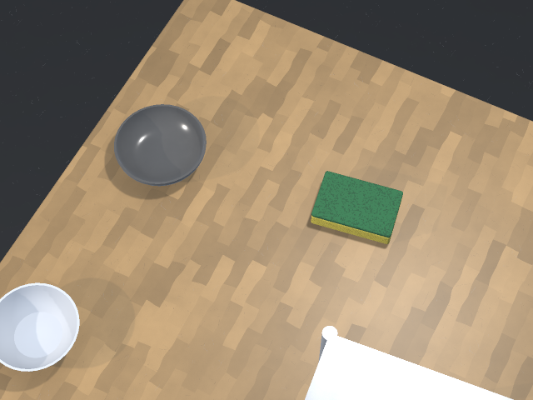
[INFO] less depth (the surface at [160, 111] vs the surface at [17, 191]): surface at [160, 111]
[INFO] true distance the bowl at [160, 145] to the surface at [102, 292] (feet): 0.8
[INFO] distance from camera to the sponge at [356, 207] (feet): 4.3
